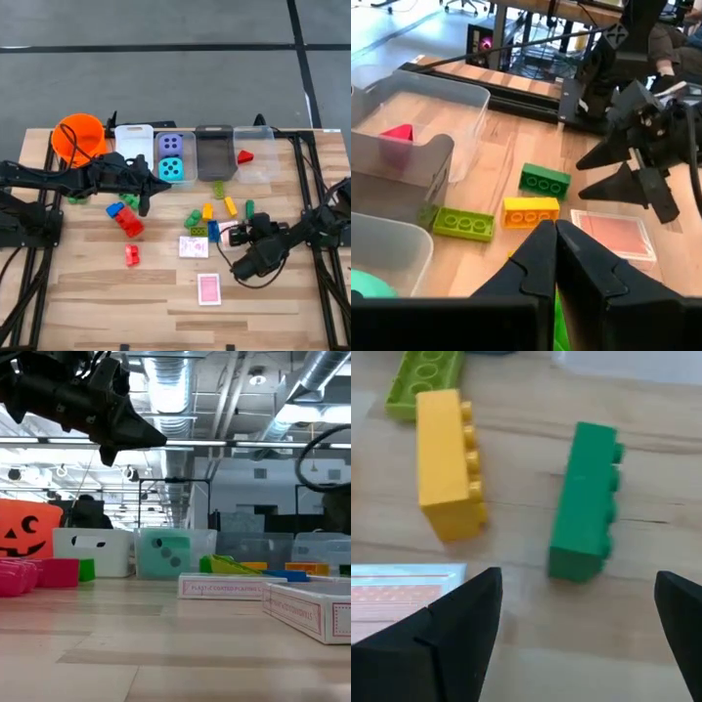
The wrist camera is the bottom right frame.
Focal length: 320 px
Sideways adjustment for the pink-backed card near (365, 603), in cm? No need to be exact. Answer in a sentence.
Centering the tool tip on the pink-backed card near (365, 603) calls for a sideways translation of 8 cm to the left.

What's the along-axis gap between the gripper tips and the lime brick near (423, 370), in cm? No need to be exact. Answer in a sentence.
Along where the gripper points, the separation between its tips and the lime brick near (423, 370) is 11 cm.

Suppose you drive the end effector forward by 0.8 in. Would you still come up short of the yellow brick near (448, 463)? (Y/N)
Y

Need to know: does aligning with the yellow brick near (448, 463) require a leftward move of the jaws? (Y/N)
Y

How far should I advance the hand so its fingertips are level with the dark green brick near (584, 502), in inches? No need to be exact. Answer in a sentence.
Moving straight along its axis, the tool tip reaches the level of the dark green brick near (584, 502) after 1 in.

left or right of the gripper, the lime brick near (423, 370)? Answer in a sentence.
Relative to the gripper, the lime brick near (423, 370) is on the left.

